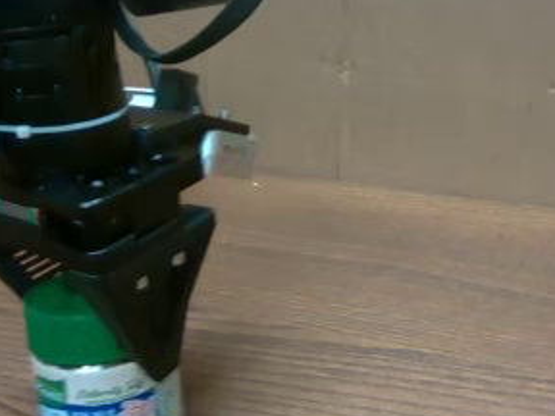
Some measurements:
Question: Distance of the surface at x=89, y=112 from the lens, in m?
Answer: About 0.235 m

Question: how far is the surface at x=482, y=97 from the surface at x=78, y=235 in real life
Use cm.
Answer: About 44.9 cm

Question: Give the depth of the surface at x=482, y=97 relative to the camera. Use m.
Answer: About 0.575 m

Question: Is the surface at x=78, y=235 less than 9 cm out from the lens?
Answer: Nope

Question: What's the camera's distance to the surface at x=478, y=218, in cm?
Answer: About 57.4 cm

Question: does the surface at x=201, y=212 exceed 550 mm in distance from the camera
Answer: Nope

